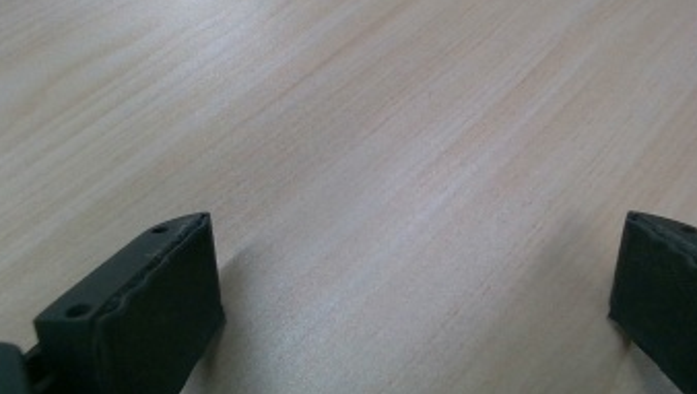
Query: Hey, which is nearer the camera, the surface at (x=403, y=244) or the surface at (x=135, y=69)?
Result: The surface at (x=403, y=244).
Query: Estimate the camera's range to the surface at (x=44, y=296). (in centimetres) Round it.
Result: 12 centimetres.
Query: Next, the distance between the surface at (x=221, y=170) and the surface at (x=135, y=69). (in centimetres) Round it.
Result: 5 centimetres.
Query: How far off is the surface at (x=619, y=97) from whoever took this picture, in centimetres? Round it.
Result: 14 centimetres.
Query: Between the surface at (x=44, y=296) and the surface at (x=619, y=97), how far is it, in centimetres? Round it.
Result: 18 centimetres.
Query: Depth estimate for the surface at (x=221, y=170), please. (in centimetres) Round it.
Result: 13 centimetres.
